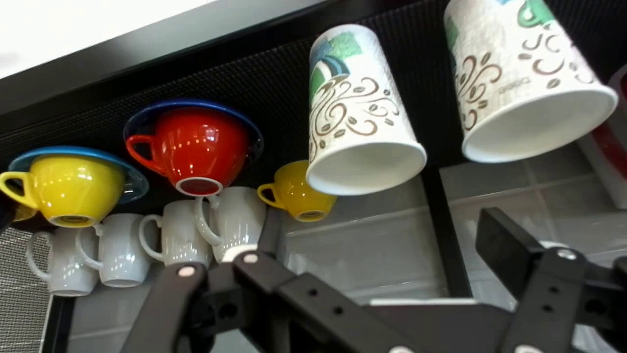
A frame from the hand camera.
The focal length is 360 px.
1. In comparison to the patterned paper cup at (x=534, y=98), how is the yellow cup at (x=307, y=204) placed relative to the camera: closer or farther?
farther
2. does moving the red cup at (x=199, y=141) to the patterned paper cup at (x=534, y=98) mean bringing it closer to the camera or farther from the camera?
closer
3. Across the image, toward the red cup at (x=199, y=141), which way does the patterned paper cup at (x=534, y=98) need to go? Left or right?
left
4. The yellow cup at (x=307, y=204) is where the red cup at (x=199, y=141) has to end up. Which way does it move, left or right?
right
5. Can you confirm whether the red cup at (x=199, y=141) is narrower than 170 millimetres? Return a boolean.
true
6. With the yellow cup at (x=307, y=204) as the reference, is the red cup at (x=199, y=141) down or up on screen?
up
